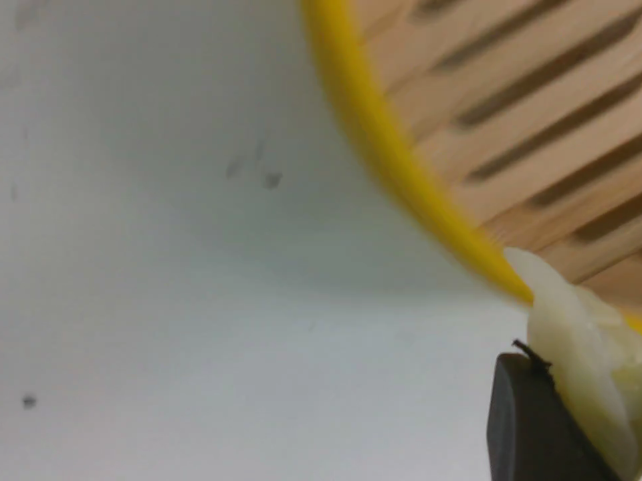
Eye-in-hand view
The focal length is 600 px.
does the camera sit more than 0.11 metres from the spot at (407,345)
Answer:
yes
Work out whether the spot at (550,143) or the spot at (41,56) is the more distant one.
Answer:
spot at (41,56)
From the spot at (41,56), how far is the spot at (344,426)? Answer in meters.
Answer:
0.153
What's the distance from my viewpoint to the spot at (212,316)? Answer in meters.
Answer:
0.204
Report the depth value at the spot at (58,75). Answer in meters.
Answer:
0.190
how far away is the spot at (344,426) from the camera in this shot
Answer in meters.
Answer:
0.210
I'm checking: the spot at (45,357) further than 0.33 metres from the camera?
Answer:
no
